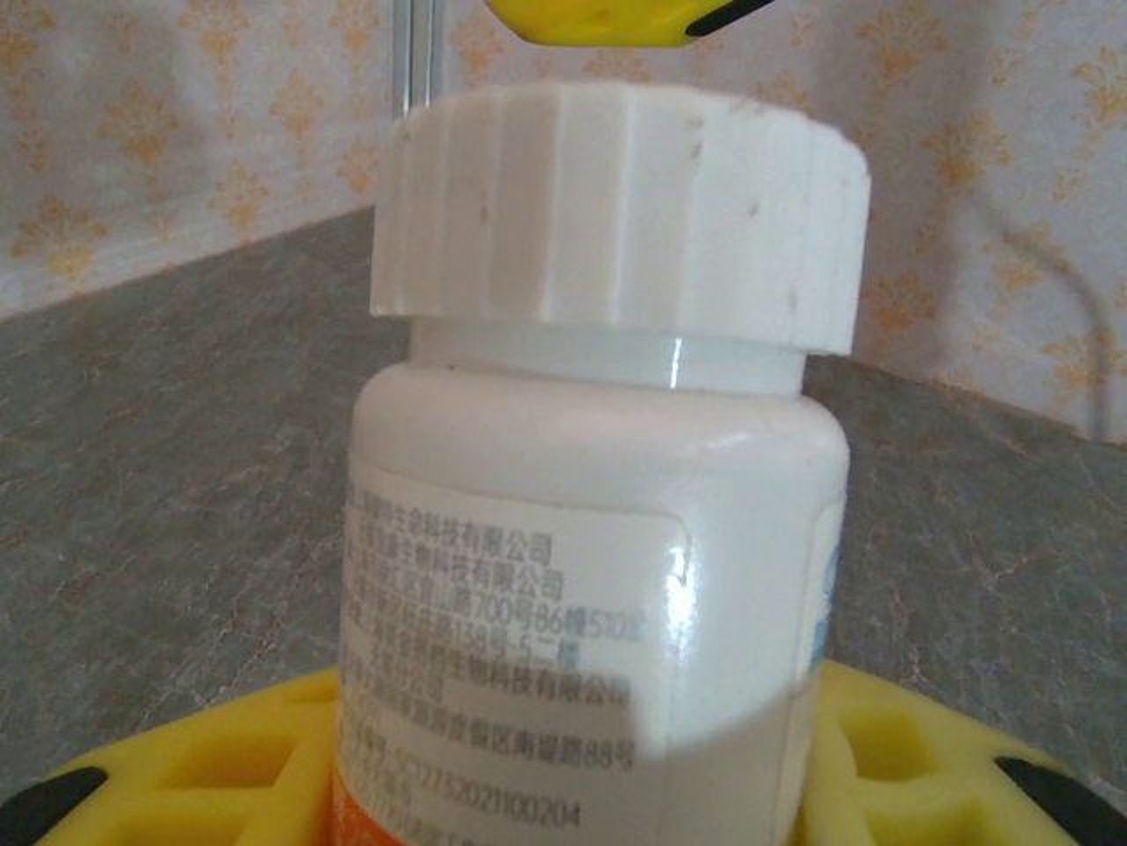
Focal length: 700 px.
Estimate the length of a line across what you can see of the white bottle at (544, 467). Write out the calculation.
Physical size ≈ 4.4 cm
Edge pixels: (353, 452), (844, 491)
Apparent size = √((844 − 353)² + (491 − 452)²) = 493 px
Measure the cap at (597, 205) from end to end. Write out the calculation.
Physical size ≈ 4.4 cm
Edge pixels: (379, 187), (863, 229)
Apparent size = √((863 − 379)² + (229 − 187)²) = 486 px
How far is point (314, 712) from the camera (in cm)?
7.3
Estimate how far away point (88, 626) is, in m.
0.260
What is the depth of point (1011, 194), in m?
0.504
